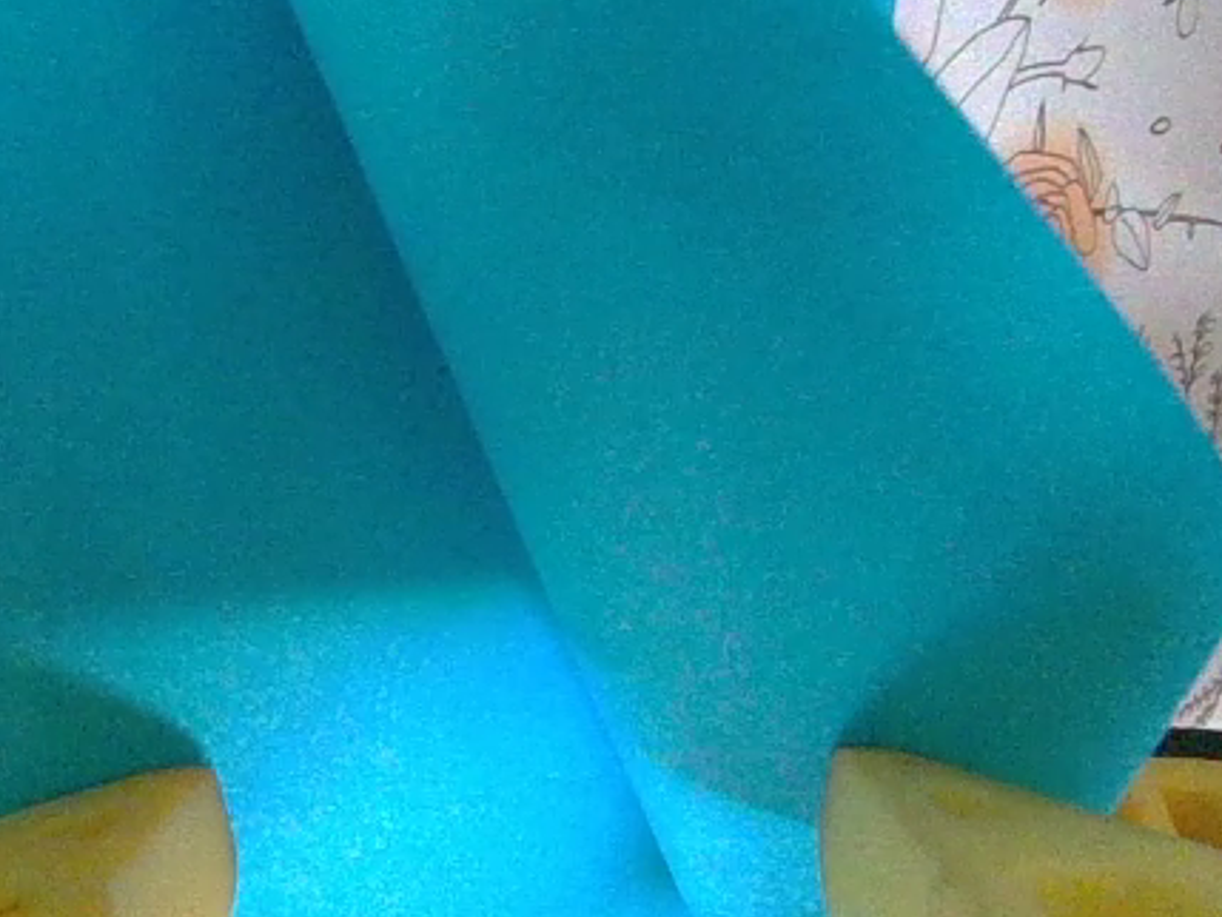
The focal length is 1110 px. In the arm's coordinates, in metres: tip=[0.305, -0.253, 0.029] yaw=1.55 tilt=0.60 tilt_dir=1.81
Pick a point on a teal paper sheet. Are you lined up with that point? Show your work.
Teal paper sheet: at (138, 482)
Going straight down, the gripper lands at: (470, 764)
Offset right in the picture ~ -0.026 m
Offset up in the picture ~ 0.032 m
Picture right, in the arm's axes = (cos(yaw), sin(yaw)) = (cos(1.55), sin(1.55)) = (0.021, 1.000)
Picture up, in the arm's axes = (-sin(yaw), cos(yaw)) = (-1.000, 0.021)
Move = offset right * picture right + offset up * picture up = -0.026 * (0.021, 1.000) + 0.032 * (-1.000, 0.021) = (-0.033, -0.025) m
Goal = tip + move = (0.305, -0.253) + (-0.033, -0.025) = (0.272, -0.278) m
Length of the move = sqrt((-0.033)**2 + (-0.025)**2) = 0.041 m
Lined up (within 0.02 m)? 0.041 >= 0.02, so no
